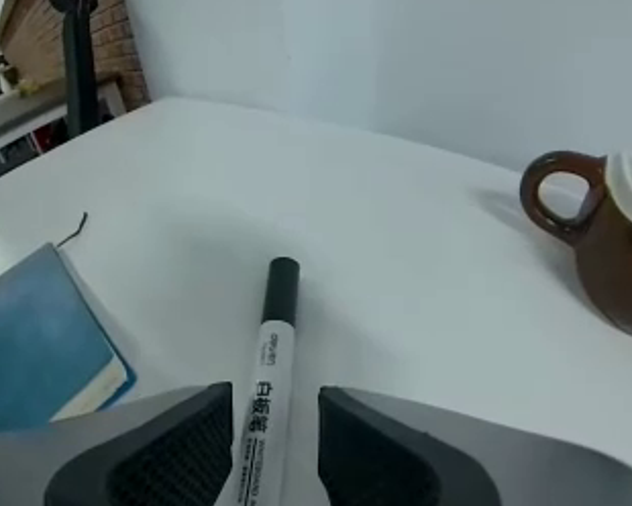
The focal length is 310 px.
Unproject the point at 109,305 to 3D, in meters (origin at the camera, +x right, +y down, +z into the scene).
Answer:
(-0.119, 0.032, 0.153)

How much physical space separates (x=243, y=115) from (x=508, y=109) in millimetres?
356

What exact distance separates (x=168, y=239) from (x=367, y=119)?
409 mm

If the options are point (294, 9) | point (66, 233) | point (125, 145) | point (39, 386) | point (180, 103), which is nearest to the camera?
point (39, 386)

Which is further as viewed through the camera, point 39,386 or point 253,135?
point 253,135

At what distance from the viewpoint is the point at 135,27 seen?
0.437 metres

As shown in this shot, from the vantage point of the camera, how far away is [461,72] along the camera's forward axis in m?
0.368

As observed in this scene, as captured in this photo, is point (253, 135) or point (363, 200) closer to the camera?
point (363, 200)

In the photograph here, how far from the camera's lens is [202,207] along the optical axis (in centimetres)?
22.0

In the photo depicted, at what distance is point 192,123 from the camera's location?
35.9 cm

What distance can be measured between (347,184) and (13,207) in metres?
0.353

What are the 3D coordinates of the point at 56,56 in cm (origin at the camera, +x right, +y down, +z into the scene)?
(-159.9, -123.5, 129.4)

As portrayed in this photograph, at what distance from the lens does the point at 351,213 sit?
0.210 meters

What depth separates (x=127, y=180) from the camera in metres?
0.259

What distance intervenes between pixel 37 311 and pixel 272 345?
0.483 ft

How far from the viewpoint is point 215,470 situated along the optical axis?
89 millimetres

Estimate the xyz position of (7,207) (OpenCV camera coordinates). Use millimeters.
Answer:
(-341, -47, 240)

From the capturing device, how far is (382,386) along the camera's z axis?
12.5cm

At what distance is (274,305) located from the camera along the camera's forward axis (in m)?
0.137

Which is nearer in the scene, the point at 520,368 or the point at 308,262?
the point at 520,368

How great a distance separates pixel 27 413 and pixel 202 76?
470 millimetres

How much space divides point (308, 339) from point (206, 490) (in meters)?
0.076

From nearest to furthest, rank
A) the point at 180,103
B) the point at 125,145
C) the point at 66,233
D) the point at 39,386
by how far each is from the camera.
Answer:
the point at 39,386 → the point at 66,233 → the point at 125,145 → the point at 180,103
